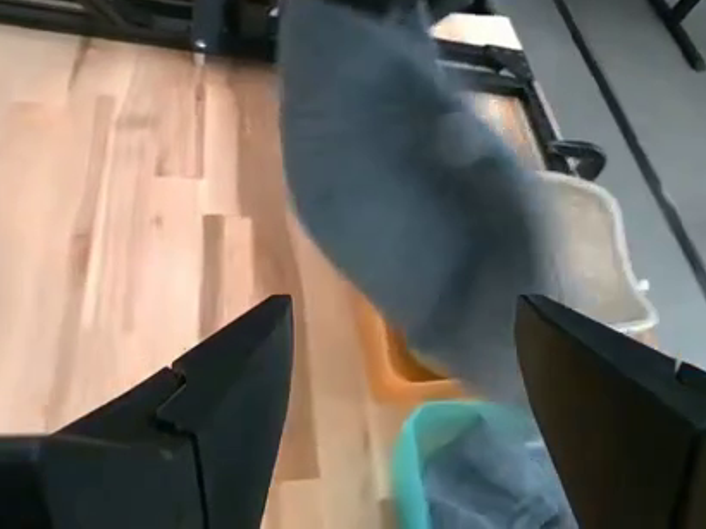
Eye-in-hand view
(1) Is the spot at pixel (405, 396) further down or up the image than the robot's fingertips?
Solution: down
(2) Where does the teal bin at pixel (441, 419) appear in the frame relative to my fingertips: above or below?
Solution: below
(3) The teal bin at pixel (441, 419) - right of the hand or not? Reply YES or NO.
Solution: YES
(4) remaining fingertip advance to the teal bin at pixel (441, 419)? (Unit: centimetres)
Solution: 23.3 centimetres
